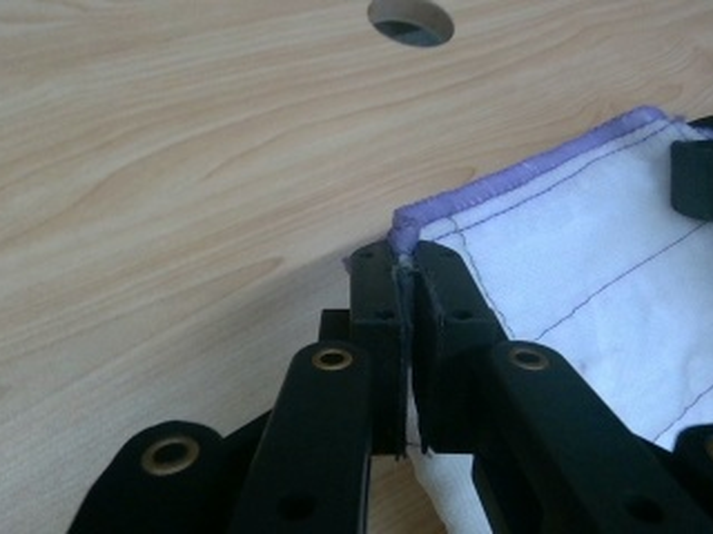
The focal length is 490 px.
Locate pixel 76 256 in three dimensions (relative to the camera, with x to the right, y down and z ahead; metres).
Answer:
(-0.096, -0.003, 0.166)

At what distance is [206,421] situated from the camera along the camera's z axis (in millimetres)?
145

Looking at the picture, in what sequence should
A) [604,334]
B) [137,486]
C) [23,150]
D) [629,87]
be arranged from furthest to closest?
[629,87], [23,150], [604,334], [137,486]

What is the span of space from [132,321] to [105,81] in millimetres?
118

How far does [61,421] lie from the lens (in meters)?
0.14

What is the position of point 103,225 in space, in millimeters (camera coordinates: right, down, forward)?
(-91, -15, 174)

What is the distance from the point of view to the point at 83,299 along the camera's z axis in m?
0.16

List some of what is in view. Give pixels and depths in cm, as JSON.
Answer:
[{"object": "cloth", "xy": [598, 279], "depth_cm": 12.8}]

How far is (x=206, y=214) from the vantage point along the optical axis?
18.3 cm

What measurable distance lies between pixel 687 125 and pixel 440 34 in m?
0.17

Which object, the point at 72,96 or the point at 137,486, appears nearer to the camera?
the point at 137,486

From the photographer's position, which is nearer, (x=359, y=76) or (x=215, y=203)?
(x=215, y=203)

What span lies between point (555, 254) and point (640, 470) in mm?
82

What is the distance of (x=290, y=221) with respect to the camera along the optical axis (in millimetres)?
188

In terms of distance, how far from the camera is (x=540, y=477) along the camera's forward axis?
5.5 cm

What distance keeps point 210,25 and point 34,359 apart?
7.00 inches

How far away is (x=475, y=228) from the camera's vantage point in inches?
4.64

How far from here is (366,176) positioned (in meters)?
0.20
